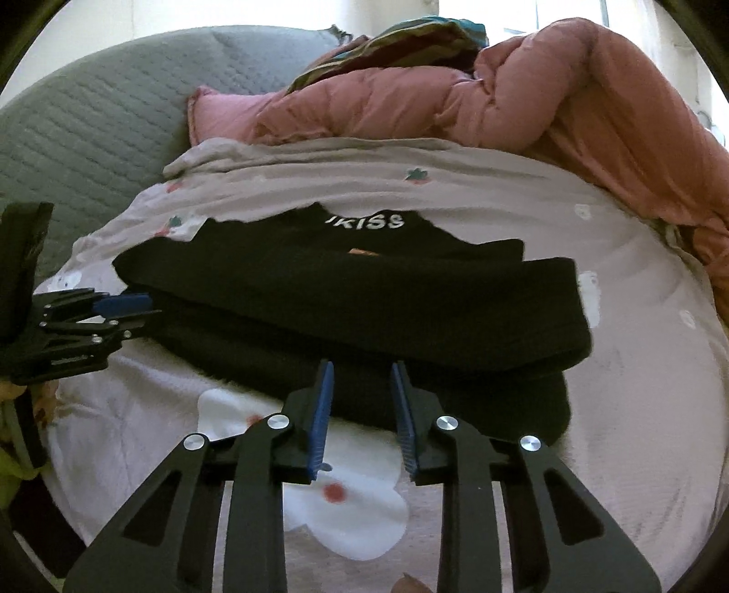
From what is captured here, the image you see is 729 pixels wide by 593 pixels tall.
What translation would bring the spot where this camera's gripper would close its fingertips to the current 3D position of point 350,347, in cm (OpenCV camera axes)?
(-0.8, -0.8, 3.7)

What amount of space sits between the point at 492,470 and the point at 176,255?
0.30 meters

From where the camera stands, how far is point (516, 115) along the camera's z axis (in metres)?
0.36

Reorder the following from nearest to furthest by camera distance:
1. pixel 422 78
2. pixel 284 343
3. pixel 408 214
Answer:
pixel 284 343 → pixel 408 214 → pixel 422 78

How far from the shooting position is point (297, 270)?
189 millimetres

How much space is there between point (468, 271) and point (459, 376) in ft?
0.21

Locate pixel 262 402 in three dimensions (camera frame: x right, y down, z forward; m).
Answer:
(-0.065, 0.067, 0.166)

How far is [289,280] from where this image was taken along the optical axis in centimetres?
18.5

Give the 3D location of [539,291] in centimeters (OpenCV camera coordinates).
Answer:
(10.7, -0.5, 14.5)

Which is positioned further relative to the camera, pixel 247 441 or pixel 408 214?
pixel 408 214

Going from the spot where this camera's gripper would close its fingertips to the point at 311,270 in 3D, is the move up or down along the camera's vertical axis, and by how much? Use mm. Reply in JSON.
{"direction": "up", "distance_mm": 57}

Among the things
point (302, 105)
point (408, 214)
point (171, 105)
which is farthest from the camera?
point (171, 105)

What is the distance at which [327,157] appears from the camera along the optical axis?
0.52 meters

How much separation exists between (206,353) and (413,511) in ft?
0.58

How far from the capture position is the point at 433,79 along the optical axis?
42.4cm

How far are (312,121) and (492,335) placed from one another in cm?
56.7

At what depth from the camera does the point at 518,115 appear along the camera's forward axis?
0.36 m

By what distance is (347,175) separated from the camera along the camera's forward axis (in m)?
0.45

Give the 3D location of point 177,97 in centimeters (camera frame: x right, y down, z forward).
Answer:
(-59.7, -65.3, 57.0)

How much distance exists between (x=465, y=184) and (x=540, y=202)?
12.5cm

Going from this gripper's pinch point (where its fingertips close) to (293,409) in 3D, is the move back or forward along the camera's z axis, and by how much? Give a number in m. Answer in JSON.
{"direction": "back", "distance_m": 0.044}

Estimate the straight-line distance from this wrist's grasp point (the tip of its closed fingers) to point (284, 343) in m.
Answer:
0.07

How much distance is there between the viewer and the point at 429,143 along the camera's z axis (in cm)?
46.9

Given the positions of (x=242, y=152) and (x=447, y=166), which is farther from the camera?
(x=242, y=152)

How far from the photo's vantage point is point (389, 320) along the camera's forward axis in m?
0.17

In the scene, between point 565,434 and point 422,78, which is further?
point 422,78

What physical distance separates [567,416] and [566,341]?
5.2 cm
